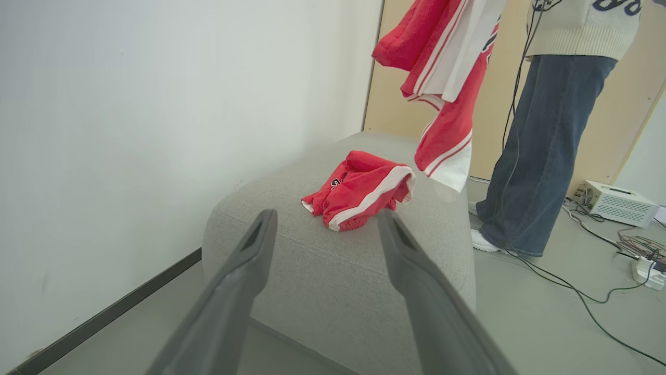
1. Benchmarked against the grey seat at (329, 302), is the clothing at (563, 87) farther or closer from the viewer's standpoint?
Farther.
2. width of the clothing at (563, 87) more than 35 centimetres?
No.
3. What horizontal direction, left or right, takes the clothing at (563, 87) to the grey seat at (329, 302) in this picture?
Left.
